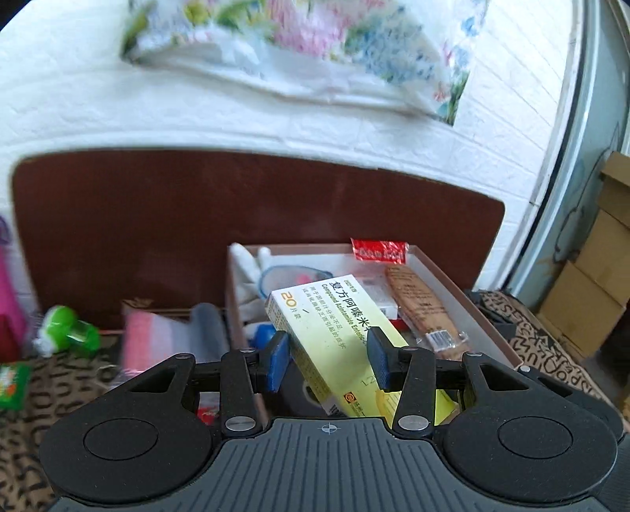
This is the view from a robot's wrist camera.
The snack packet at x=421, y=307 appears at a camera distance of 351 millimeters.
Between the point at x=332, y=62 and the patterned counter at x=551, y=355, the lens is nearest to the point at x=332, y=62.
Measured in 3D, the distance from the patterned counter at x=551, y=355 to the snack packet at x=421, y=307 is 419 millimeters.
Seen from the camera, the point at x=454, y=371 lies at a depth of 89 millimeters.
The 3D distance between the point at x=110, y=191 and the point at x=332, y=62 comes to 292 millimeters.
